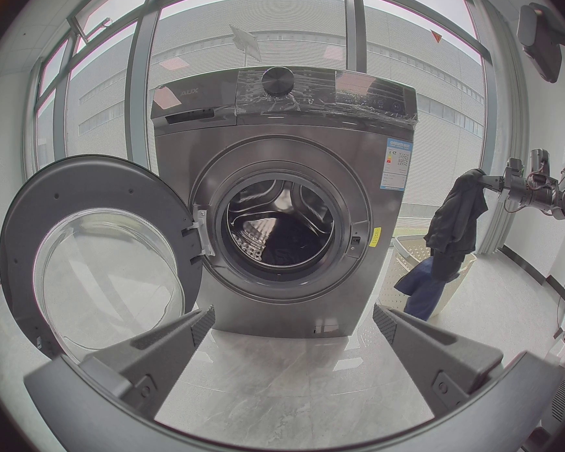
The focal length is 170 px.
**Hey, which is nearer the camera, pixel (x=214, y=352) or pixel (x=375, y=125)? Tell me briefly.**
Pretty sure it's pixel (x=375, y=125).

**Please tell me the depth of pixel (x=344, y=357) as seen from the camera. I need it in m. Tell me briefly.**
Somewhere near 0.508 m.

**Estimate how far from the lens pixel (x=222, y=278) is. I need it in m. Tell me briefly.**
That's 0.473 m.

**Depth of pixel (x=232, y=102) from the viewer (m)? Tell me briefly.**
It's roughly 0.265 m from the lens.

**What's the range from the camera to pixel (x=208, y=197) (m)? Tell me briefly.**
That's 0.371 m.

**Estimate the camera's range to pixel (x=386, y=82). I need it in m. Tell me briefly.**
About 0.233 m from the camera.

